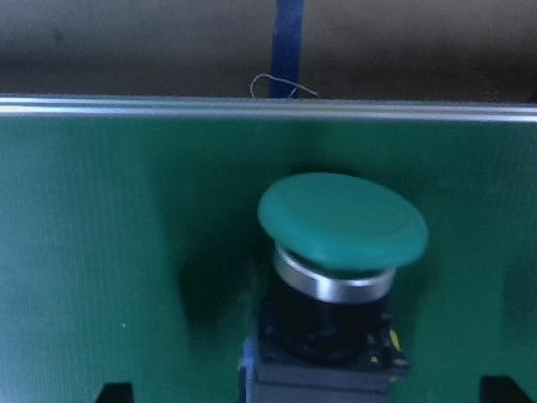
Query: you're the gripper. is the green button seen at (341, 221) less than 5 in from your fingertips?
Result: yes
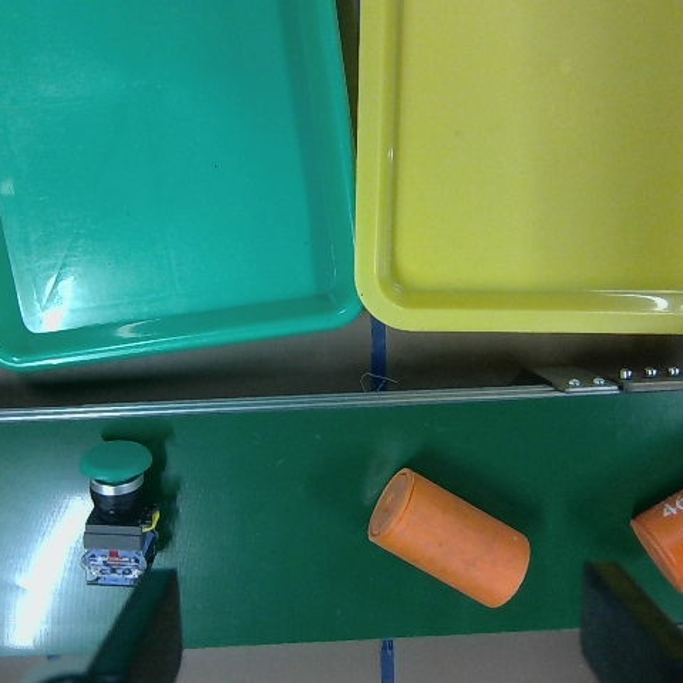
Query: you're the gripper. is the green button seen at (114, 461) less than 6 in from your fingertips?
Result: no
